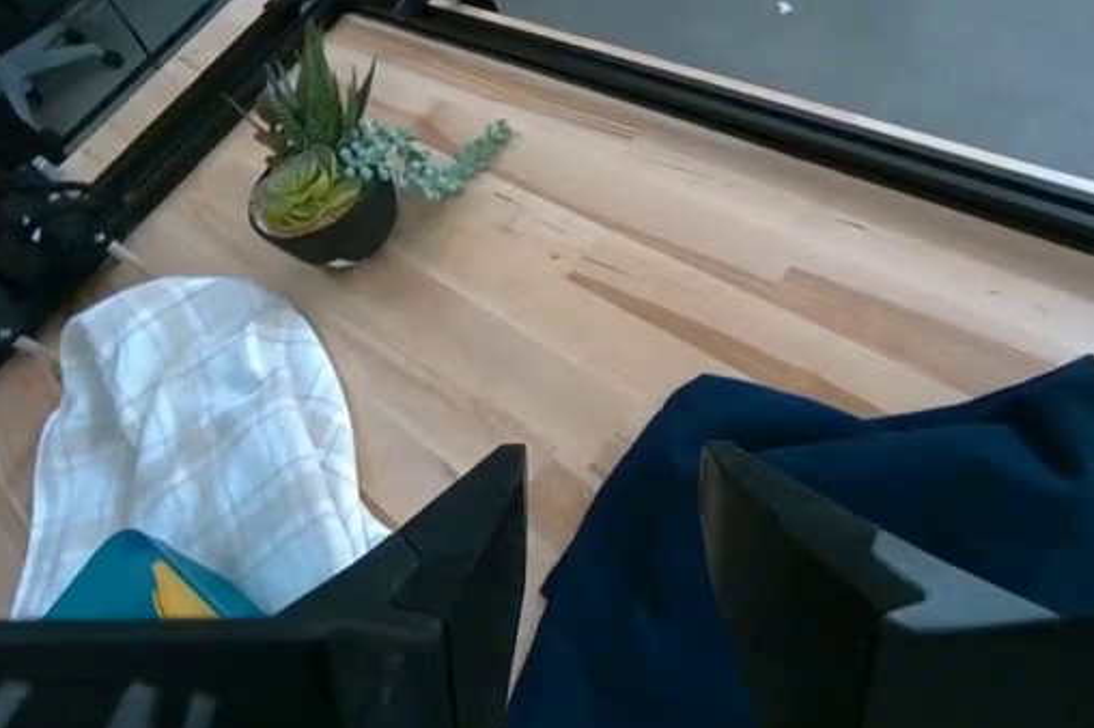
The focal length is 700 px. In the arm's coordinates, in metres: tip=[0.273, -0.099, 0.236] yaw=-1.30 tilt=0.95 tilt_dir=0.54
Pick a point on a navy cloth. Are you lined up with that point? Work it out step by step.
Navy cloth: pixel (980, 477)
Spot straight below the gripper: (774, 667)
Gap right in the image ≈ 0.096 m
Gap up in the image ≈ 0.065 m
Image right, in the arm's axes = (cos(yaw), sin(yaw)) = (cos(-1.30), sin(-1.30)) = (0.267, -0.964)
Image up, in the arm's axes = (-sin(yaw), cos(yaw)) = (0.964, 0.267)
Move = gap right × image right + gap up × image up = 0.096 × (0.267, -0.964) + 0.065 × (0.964, 0.267) = (0.088, -0.075) m
New position = tip + move = (0.273, -0.099) + (0.088, -0.075) = (0.361, -0.174) m
Distance to move = √(0.088² + (-0.075)²) = 0.116 m
Lined up (within 0.02 m)? 0.116 ≥ 0.02, so no
